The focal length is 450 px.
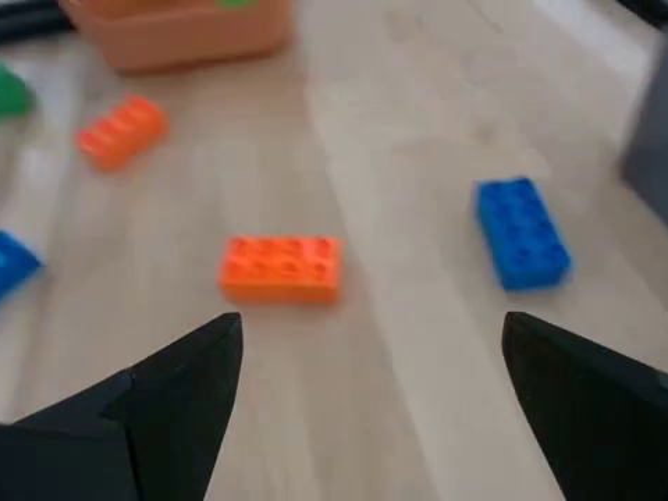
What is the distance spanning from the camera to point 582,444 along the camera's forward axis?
0.079m

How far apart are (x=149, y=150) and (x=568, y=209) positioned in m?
0.297

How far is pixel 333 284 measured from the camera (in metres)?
0.233

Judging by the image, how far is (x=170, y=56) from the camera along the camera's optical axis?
40.1 cm

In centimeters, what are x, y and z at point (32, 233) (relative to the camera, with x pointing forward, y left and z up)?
(30.4, 20.6, 1.2)

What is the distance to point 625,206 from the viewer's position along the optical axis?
0.267 meters

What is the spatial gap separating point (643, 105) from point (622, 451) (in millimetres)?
244

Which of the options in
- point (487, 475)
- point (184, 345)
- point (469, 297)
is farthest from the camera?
point (469, 297)

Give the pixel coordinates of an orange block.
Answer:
(281,269)

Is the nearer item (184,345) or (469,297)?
(184,345)

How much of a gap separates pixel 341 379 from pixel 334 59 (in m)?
0.295

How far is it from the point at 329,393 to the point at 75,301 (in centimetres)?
16.3

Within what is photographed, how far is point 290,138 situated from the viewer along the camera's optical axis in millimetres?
338

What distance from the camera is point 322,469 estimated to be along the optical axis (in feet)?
0.643

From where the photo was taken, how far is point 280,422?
210 mm

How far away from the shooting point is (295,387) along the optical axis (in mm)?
220

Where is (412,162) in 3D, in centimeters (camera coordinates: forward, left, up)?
(30.9, -5.3, 6.0)

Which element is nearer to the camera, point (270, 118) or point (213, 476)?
point (213, 476)
